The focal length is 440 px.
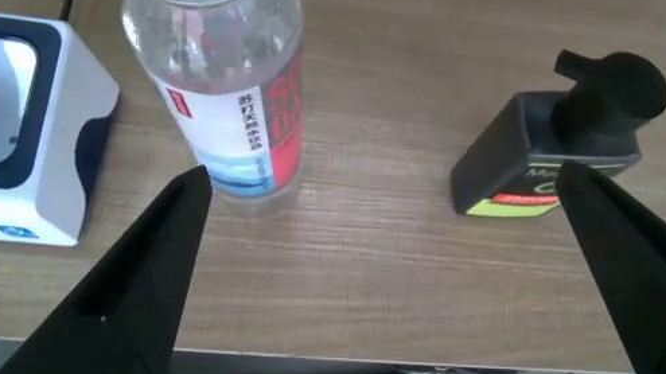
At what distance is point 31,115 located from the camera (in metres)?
0.24

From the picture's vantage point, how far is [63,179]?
0.26 meters

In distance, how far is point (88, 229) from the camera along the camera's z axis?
30.3cm

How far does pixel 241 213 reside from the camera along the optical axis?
0.32 meters

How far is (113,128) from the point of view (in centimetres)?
32.6

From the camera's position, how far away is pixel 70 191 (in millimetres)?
274

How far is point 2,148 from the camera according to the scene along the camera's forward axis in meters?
0.25

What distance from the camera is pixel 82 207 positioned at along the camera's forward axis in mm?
293

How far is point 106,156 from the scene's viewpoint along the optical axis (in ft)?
1.05
